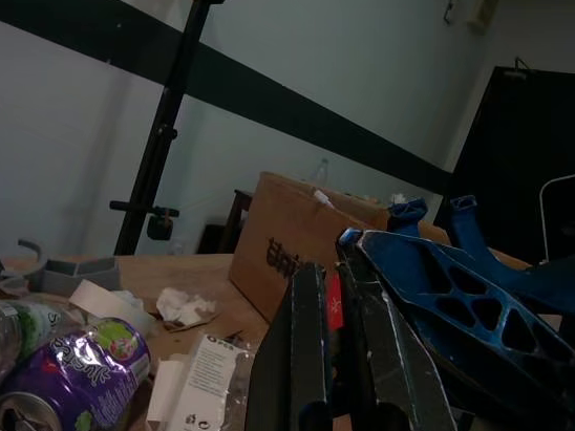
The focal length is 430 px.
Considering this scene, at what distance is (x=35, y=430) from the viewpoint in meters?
0.25

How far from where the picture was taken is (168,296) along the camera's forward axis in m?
0.48

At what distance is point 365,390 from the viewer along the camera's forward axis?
0.07 m

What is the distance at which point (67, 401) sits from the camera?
251mm

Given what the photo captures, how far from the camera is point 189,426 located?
29.3 centimetres

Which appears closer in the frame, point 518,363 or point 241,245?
point 518,363

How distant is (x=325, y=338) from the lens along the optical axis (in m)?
0.08

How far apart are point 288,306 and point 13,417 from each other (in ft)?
0.81

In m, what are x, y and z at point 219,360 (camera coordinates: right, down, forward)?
(-0.057, 0.121, 0.360)

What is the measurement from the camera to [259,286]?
22.72 inches

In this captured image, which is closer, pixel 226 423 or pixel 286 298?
pixel 286 298

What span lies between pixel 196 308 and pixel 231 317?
54 millimetres

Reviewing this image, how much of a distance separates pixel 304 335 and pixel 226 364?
304 mm

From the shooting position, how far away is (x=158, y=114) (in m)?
1.16

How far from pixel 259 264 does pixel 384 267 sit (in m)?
0.49

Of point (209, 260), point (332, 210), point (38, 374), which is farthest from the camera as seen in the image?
point (209, 260)

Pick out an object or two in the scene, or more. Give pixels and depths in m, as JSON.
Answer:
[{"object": "purple can", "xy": [63, 386], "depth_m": 0.255}]

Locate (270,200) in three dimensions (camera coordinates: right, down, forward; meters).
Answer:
(-0.023, -0.020, 0.570)
